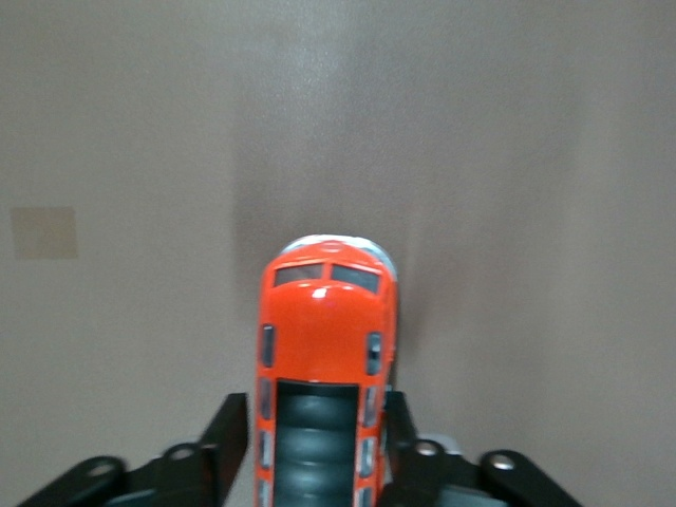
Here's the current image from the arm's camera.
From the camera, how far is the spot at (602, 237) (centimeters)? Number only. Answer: 17.4
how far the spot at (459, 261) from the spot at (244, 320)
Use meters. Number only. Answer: 0.099
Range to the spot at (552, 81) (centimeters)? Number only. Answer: 16.8
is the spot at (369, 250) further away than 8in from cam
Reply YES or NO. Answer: NO
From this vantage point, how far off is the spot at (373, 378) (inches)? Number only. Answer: 5.3
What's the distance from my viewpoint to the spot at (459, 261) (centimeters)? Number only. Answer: 17.8
